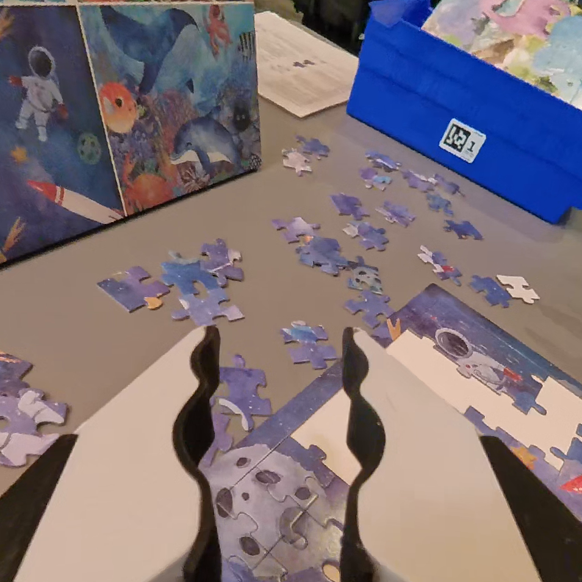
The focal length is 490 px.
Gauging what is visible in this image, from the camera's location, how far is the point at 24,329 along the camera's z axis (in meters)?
0.243

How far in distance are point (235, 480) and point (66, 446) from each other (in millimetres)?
137

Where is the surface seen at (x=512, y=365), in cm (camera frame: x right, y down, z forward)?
(15.5, 5.6, 33.9)

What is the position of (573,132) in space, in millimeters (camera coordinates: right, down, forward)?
(270, -140, 508)

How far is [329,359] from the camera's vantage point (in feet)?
0.957

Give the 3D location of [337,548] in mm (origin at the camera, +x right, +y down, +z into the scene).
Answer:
(21, 114, 198)

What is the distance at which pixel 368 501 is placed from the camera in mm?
75

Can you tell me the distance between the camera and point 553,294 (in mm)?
438

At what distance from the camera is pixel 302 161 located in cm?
48.5

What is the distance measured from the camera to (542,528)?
0.229ft

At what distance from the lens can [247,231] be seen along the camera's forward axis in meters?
0.370

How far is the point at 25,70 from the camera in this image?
269 millimetres

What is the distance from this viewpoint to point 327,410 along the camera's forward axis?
0.850 ft
